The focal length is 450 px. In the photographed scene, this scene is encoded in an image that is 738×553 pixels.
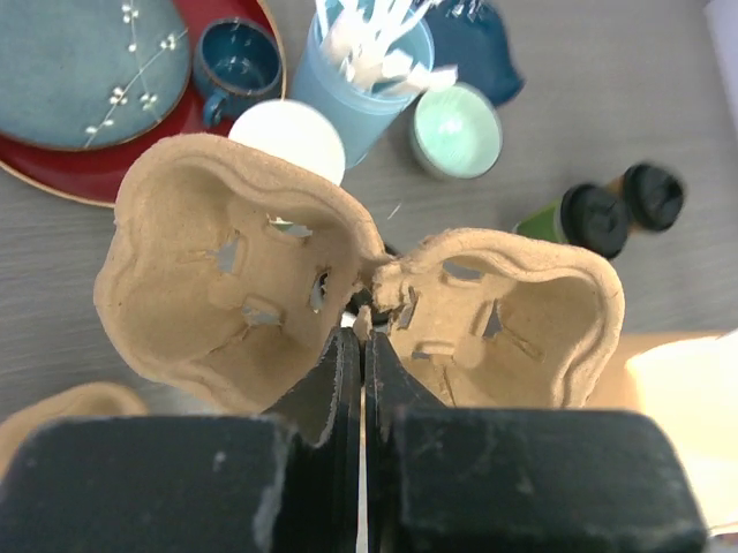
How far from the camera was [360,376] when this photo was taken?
0.104 m

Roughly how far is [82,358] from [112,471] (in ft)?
1.449

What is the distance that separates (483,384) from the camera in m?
0.212

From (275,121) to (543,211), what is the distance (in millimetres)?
321

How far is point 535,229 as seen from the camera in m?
0.519

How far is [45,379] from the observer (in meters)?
0.388

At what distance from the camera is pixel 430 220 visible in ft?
1.772

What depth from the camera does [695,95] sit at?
2.453 ft

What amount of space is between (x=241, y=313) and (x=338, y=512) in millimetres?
147

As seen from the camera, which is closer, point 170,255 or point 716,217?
point 170,255

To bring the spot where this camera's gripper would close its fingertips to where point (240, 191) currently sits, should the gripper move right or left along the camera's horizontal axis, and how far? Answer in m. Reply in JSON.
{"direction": "left", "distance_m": 0.041}

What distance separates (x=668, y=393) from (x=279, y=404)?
0.274m

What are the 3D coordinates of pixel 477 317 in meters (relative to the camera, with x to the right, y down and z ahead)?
(0.050, 0.018, 0.211)

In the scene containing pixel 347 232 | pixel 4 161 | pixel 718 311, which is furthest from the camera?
pixel 718 311

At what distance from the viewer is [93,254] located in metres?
0.414

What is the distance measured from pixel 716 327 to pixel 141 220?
2.650 ft

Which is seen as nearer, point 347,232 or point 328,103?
point 347,232

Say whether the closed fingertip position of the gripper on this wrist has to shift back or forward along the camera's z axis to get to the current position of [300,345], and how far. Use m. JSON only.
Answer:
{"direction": "forward", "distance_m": 0.045}

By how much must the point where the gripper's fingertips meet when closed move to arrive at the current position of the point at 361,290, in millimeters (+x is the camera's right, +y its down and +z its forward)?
(0, -14, 10)

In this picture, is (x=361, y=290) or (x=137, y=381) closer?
(x=361, y=290)

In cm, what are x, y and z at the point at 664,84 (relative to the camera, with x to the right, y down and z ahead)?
(47.7, -31.5, 72.5)

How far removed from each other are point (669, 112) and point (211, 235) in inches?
31.56

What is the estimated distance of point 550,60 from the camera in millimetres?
646

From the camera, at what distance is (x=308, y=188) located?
148mm

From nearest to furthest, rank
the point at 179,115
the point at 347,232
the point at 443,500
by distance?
the point at 443,500
the point at 347,232
the point at 179,115

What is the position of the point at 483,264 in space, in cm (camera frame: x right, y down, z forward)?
(4.3, -0.5, 17.0)

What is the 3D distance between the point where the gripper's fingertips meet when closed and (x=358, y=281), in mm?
19
